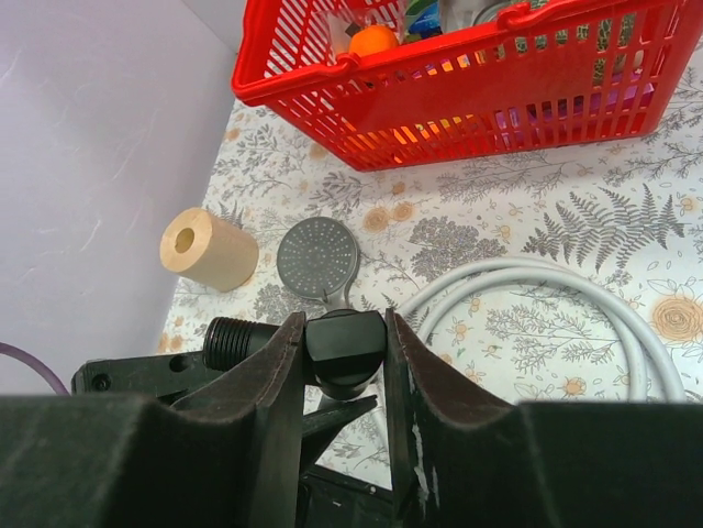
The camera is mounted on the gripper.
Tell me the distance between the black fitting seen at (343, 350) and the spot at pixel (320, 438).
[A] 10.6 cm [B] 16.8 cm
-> A
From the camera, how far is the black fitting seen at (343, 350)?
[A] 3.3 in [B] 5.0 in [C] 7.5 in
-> B
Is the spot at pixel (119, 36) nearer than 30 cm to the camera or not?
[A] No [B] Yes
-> A
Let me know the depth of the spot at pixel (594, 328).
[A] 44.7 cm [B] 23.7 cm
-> A
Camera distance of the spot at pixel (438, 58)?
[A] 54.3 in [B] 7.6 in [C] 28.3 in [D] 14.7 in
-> D
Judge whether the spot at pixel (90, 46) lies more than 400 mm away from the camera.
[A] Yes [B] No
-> A
